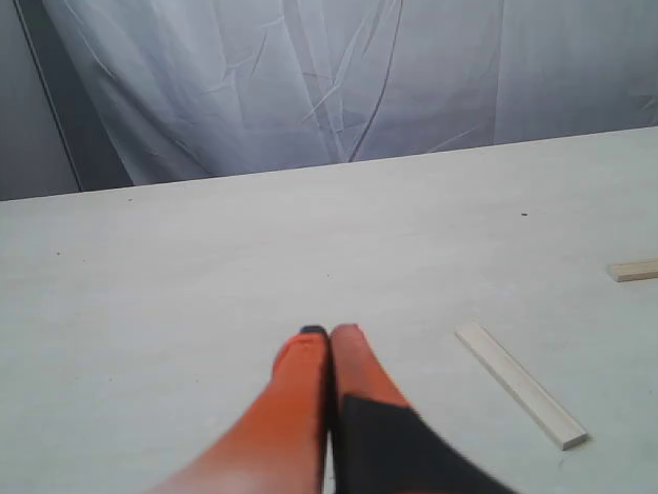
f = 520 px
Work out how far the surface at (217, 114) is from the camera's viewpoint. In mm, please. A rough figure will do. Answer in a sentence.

It's about 803mm away.

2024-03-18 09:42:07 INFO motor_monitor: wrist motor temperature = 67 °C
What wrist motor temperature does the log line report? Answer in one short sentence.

The log reports a wrist motor temperature of 67 °C.

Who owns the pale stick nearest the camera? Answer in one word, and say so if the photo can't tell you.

Unknown

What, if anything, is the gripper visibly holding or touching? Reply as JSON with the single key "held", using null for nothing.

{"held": null}

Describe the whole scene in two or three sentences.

A mostly bare, pale work surface stretches out in front of a wrinkled, greyish plastic-like sheet. Two light-coloured, flat sticks lie on the right side, one of them cut off by the edge of the photo. Blurry orange-red and black gripper fingers reach in from the bottom.

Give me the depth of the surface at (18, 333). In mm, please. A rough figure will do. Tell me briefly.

Around 435mm.

